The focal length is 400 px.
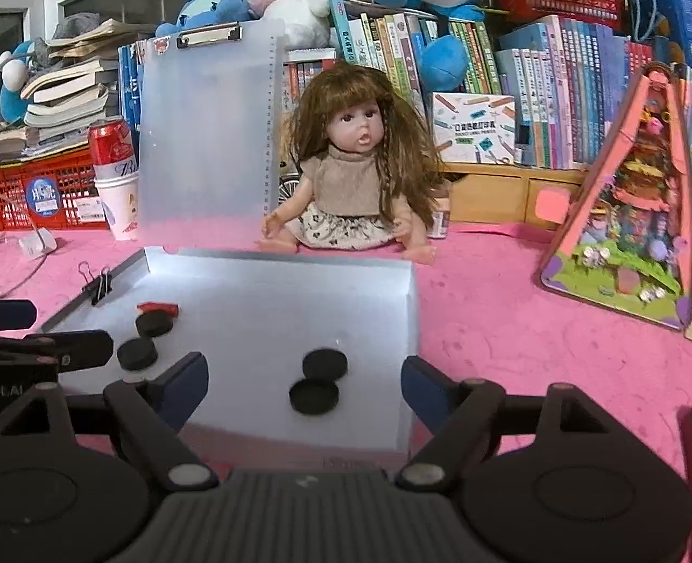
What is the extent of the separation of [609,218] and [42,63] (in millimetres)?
951

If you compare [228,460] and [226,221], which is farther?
[226,221]

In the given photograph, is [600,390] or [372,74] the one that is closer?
[600,390]

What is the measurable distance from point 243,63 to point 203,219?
22.4 centimetres

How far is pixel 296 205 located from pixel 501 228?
0.284m

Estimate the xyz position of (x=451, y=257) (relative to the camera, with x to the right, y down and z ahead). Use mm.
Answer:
(127, -28, 473)

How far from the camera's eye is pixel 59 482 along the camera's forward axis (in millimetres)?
45

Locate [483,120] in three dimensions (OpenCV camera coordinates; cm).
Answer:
(19.3, -21.6, 49.7)

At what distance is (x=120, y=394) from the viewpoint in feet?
0.256

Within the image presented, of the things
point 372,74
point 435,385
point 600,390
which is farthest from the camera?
point 372,74

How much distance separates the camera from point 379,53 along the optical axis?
524 millimetres

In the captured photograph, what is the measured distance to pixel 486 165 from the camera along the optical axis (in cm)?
51.7

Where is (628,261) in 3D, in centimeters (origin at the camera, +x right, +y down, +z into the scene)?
(28.7, -1.6, 33.2)

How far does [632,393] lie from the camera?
0.250 meters

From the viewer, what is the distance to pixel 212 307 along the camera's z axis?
1.195ft

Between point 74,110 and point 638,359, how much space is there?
0.805 m

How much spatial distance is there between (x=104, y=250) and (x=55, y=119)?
0.852ft

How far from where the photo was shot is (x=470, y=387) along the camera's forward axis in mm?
95

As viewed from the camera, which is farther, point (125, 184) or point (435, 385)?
point (125, 184)

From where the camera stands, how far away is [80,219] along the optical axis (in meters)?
0.590

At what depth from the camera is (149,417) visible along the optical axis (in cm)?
7.0

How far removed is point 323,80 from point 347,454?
39.5 centimetres

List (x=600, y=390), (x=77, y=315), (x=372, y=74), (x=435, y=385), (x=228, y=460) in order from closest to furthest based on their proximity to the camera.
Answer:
(x=435, y=385), (x=228, y=460), (x=600, y=390), (x=77, y=315), (x=372, y=74)
